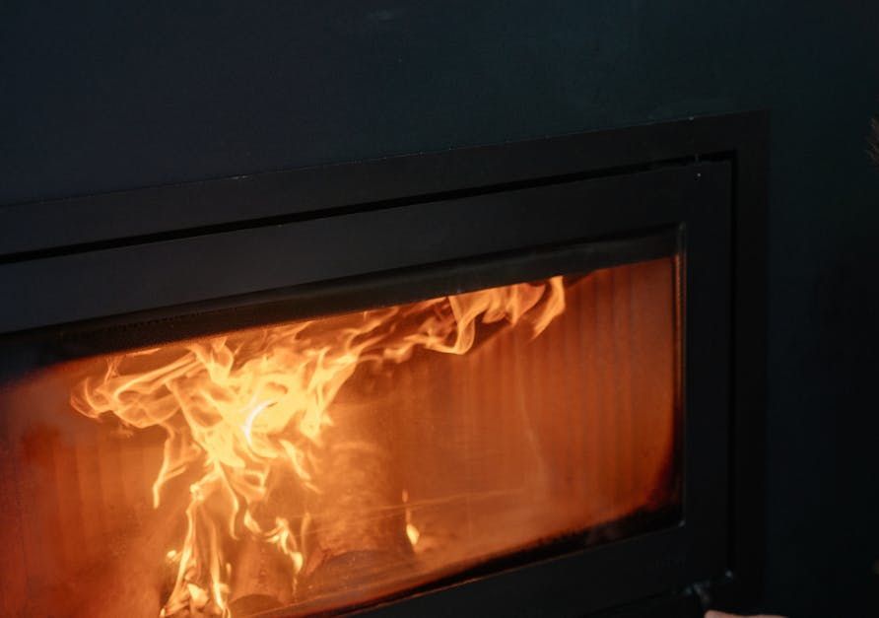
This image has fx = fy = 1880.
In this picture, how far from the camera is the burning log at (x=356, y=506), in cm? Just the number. 180.4
